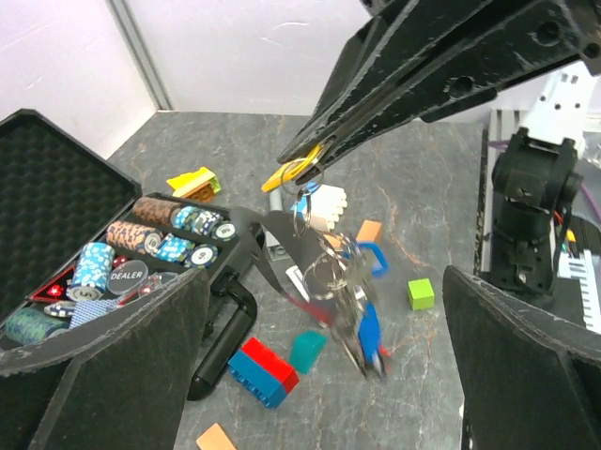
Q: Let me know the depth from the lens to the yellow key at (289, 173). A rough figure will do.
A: 17 cm
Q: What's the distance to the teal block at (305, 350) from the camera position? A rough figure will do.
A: 44 cm
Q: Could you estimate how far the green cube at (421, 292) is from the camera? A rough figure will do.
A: 46 cm
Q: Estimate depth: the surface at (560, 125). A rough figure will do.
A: 40 cm
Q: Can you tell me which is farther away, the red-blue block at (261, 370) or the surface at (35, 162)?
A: The surface at (35, 162)
